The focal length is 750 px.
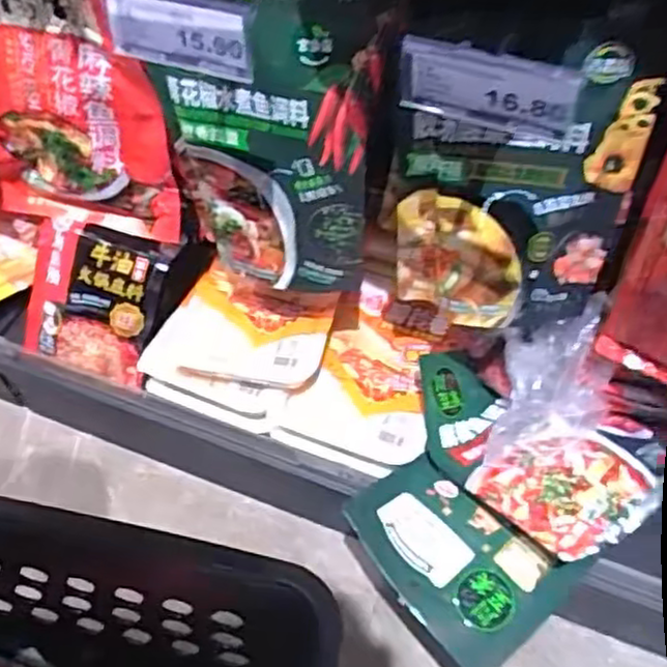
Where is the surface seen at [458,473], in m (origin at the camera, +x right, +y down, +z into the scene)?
(0.119, 0.134, 0.712)

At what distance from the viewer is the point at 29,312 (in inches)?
33.06

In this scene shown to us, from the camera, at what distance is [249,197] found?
2.138ft

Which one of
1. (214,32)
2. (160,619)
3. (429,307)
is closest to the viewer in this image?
(160,619)

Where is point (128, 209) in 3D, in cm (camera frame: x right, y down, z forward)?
(-21.5, -13.0, 78.8)

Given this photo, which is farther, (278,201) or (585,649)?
(585,649)

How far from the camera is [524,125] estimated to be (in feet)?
1.44

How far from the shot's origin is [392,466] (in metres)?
0.72

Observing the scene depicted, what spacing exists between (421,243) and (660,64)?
0.23 metres

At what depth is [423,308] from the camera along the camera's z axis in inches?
32.89

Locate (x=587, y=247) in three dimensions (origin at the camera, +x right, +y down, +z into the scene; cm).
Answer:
(21.4, -7.3, 62.8)

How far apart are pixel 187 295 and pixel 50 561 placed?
0.45 metres

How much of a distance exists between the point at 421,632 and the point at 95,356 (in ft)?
1.52

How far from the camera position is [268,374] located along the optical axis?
73.0 cm

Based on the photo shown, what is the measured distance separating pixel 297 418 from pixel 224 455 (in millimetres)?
120

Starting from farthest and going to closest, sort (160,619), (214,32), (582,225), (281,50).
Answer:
(582,225) > (281,50) > (214,32) > (160,619)

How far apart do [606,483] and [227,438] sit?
381mm

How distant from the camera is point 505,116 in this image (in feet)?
1.43

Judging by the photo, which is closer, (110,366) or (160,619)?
(160,619)

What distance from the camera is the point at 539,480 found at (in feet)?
2.21

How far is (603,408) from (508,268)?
179 mm

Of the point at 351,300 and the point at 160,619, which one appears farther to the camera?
the point at 351,300

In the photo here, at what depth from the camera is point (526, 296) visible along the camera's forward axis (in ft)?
2.14
